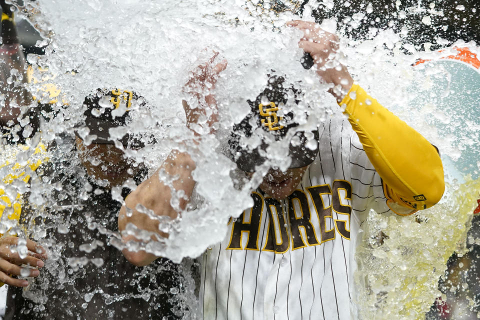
What is the direct line distance between the brown baseball cap at (270, 129) and the spot at (222, 207)?
1) 397 mm 2) 184 mm 3) 854 mm 4) 86 mm
Answer:
2
Work out how far the brown baseball cap at (270, 129) is from the camera's viewpoint.
1) 508 mm 2) 909 mm
Answer:
2
What is the range offset of the spot at (55, 252) behind the spot at (175, 135)?
1) 137 mm 2) 286 mm 3) 597 mm 4) 1248 mm
Answer:
1
How far does the spot at (55, 252) sit from the spot at (429, 153)?
1) 3409 mm 2) 754 mm 3) 1603 mm
Answer:
2
If I'm looking through this camera, how far away is the spot at (222, 207)?
1) 1369 mm 2) 815 mm
Answer:
2
Could you estimate how far the spot at (429, 153) is from the camera?
1) 1542 mm 2) 902 mm
Answer:
2
